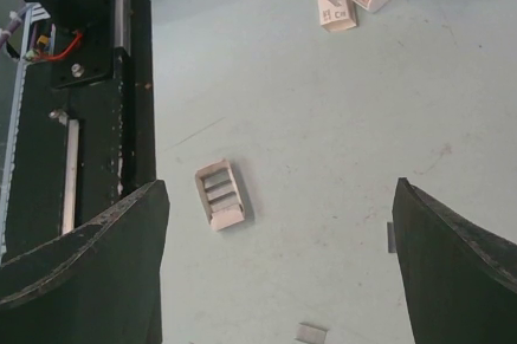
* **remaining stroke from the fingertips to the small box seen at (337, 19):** 336 mm.
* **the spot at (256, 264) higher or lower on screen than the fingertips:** Lower.
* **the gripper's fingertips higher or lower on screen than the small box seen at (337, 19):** Lower.
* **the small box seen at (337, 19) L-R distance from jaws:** Right: 56 mm.
